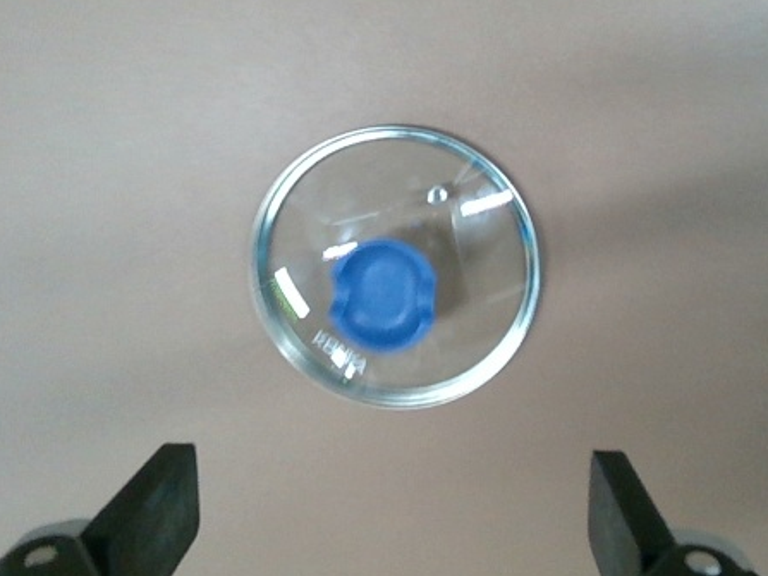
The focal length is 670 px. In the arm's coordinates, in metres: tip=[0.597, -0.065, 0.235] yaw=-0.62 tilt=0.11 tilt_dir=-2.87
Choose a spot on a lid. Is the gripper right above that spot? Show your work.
Lid: pixel (466, 248)
Where the gripper would land: (447, 269)
Offset right in the picture ≈ 0.012 m
Offset up in the picture ≈ 0.012 m
Picture right, in the arm's axes = (cos(yaw), sin(yaw)) = (cos(-0.62), sin(-0.62)) = (0.814, -0.581)
Picture up, in the arm's axes = (-sin(yaw), cos(yaw)) = (0.581, 0.814)
Move = offset right · picture right + offset up · picture up = 0.012 · (0.814, -0.581) + 0.012 · (0.581, 0.814) = (0.017, 0.003) m
Goal = tip + move = (0.597, -0.065) + (0.017, 0.003) = (0.614, -0.062) m
Distance to move = √(0.017² + 0.003²) = 0.017 m
Lined up (within 0.02 m)? 0.017 < 0.02, so yes
